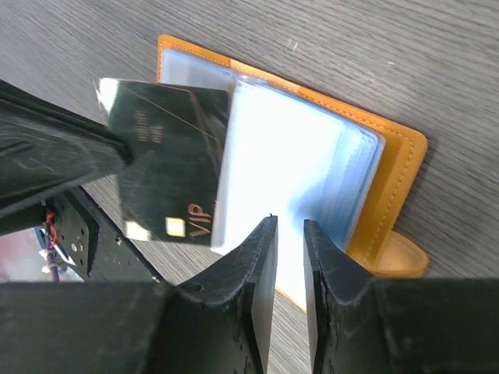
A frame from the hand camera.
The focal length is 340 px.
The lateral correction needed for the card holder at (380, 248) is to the right.
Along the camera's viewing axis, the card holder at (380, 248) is one hundred thirty-six millimetres out.
